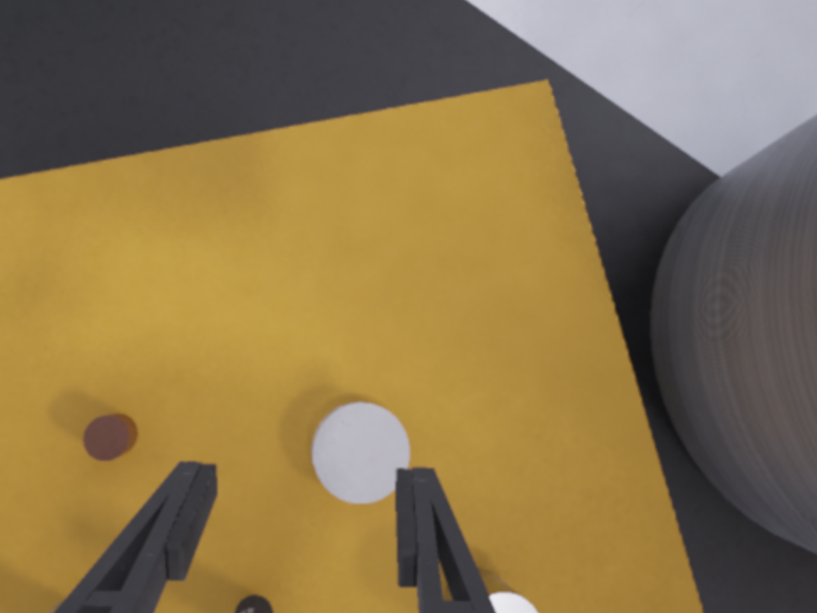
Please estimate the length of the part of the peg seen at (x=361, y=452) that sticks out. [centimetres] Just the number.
0.8
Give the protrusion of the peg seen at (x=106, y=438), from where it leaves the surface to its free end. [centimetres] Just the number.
1.0
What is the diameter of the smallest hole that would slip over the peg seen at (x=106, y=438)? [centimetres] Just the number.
1.0
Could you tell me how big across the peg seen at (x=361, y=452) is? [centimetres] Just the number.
2.2
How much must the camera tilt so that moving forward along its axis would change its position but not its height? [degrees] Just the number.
78
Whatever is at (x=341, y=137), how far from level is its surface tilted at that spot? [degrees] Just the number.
0
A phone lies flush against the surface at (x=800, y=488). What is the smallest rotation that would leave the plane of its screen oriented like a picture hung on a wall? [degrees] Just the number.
4
